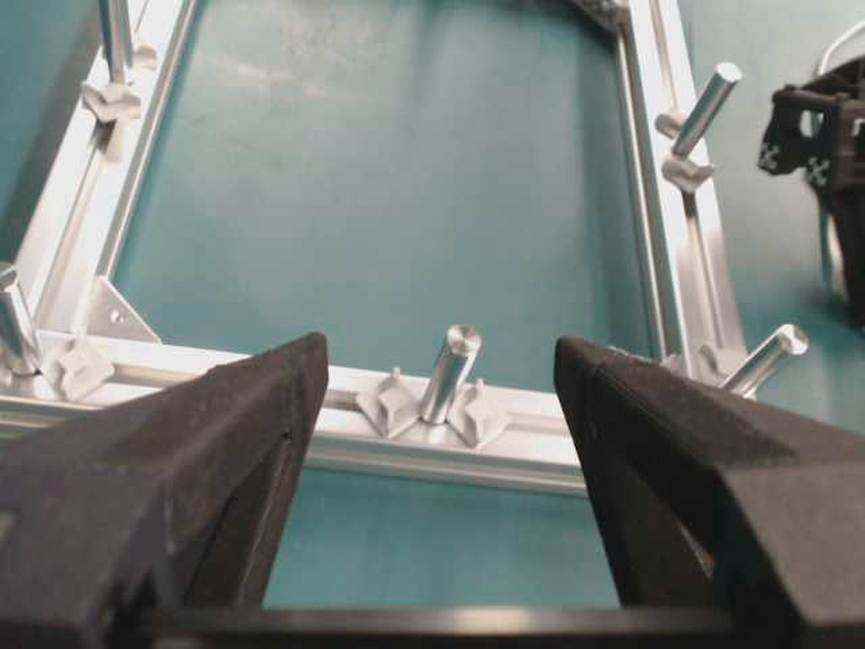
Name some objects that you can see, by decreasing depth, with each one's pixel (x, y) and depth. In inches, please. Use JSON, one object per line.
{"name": "silver metal rod", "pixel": [726, 76], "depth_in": 15.5}
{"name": "silver metal rod", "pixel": [122, 33], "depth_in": 14.5}
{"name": "silver aluminum frame", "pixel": [66, 260], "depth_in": 13.4}
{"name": "silver metal clip", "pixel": [475, 417], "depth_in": 12.7}
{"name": "silver metal clip", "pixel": [392, 409], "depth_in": 12.5}
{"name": "silver metal rod", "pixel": [788, 341], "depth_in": 12.1}
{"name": "silver metal clip", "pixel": [76, 369], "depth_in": 11.9}
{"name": "silver metal rod", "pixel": [461, 346], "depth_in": 11.1}

